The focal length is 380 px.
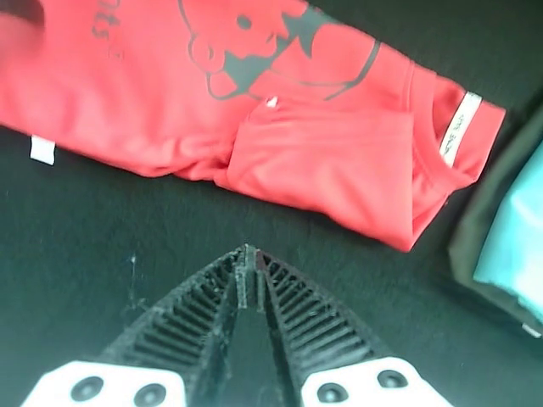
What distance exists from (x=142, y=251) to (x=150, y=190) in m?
0.045

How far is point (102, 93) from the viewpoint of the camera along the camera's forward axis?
0.816ft

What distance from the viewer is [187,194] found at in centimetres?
27.6

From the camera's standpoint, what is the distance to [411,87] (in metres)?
0.254

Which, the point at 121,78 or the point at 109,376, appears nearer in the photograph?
the point at 109,376

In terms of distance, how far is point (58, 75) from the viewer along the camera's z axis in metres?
0.246

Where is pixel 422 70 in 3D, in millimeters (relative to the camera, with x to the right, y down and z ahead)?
(102, -84, 255)

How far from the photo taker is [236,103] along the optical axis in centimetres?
25.8

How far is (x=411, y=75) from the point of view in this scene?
25.4 centimetres

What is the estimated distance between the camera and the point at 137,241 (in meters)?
0.278

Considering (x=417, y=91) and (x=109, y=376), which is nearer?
(x=109, y=376)

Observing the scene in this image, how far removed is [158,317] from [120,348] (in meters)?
0.012

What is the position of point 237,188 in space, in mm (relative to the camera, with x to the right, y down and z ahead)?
(-20, -6, 257)

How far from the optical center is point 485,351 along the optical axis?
291 millimetres

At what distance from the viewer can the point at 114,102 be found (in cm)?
24.9

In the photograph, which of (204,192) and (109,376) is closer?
(109,376)

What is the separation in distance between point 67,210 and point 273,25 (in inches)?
7.56

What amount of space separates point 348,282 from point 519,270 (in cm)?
10.7

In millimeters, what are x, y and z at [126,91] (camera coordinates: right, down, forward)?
(-91, -68, 250)

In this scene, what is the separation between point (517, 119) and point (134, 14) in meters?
0.270

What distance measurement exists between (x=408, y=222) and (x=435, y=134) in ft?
0.208
